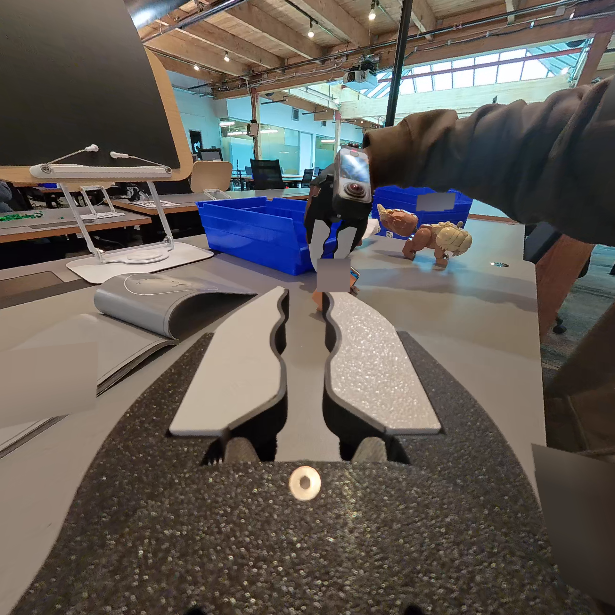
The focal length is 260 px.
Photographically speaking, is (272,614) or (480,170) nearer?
(272,614)

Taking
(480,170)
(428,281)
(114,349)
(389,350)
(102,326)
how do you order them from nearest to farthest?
(389,350) → (114,349) → (102,326) → (480,170) → (428,281)

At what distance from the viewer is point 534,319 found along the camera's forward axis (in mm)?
355

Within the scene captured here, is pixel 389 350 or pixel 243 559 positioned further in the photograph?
pixel 389 350

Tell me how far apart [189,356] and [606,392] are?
280mm

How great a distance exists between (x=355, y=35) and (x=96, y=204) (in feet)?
18.73

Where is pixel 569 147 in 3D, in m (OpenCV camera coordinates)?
(0.290, -0.176, 0.285)

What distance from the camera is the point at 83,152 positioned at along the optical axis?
1.422 feet

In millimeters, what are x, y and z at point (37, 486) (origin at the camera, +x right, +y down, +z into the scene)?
(-163, 108, 156)

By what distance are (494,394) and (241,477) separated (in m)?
0.26

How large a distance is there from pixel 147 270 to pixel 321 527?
516 mm

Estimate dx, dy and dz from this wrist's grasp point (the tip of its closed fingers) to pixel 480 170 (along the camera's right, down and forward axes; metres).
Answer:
(0.235, -0.176, 0.205)

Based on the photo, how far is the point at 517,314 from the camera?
1.198ft

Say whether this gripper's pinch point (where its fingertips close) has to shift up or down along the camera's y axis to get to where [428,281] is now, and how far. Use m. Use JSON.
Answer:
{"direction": "up", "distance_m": 0.037}

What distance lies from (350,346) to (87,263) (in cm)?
58.5

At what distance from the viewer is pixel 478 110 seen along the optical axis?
0.34 meters

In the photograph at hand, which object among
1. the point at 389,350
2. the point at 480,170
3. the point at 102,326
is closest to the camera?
the point at 389,350

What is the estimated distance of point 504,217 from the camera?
1.53 m

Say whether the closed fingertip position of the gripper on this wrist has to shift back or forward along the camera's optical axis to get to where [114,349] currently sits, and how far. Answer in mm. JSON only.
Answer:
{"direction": "forward", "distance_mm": 106}

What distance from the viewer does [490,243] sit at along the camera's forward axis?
3.240 ft

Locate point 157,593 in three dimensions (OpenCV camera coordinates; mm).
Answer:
(-22, 42, 38)

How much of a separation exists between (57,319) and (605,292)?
13.087 ft

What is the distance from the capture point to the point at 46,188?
1.85 metres

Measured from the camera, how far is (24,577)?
121 millimetres

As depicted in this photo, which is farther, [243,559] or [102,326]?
[102,326]

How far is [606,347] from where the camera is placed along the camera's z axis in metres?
0.21

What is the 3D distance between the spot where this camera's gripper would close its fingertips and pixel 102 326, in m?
0.26
